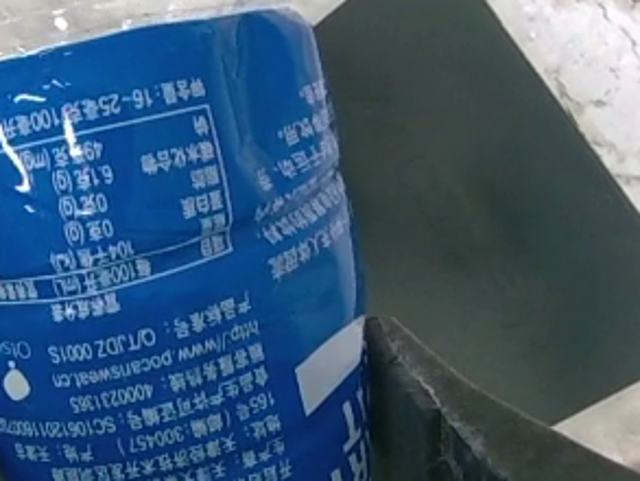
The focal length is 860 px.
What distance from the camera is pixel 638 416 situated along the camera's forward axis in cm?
31.1

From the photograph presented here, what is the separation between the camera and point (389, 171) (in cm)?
30.2

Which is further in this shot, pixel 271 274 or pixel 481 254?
pixel 481 254

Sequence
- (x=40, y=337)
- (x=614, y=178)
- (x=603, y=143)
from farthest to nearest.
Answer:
(x=603, y=143) > (x=614, y=178) > (x=40, y=337)

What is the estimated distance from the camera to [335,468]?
0.11 meters

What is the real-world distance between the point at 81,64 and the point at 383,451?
0.06 metres

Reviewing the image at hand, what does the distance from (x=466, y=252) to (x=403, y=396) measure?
0.644 feet

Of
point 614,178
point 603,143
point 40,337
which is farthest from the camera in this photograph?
point 603,143

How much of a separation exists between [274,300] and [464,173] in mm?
204

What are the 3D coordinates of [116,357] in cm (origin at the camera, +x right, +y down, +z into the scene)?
(-2.2, 1.3, 9.3)

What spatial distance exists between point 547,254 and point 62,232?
0.738ft

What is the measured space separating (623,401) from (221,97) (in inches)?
10.13

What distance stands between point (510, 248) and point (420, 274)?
0.03 metres

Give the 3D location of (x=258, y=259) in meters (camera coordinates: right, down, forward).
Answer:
(-0.007, 0.002, 0.098)

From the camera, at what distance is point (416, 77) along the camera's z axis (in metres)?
0.29

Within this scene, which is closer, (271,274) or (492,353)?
(271,274)

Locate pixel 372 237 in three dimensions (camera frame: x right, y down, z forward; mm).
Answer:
(18, -1, 308)

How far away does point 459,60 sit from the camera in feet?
0.95

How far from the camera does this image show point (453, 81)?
0.954 feet

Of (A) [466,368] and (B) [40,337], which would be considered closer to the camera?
(B) [40,337]

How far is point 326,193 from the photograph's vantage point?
10.9 centimetres

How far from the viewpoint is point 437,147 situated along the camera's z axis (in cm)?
29.6

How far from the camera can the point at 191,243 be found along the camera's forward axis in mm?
93
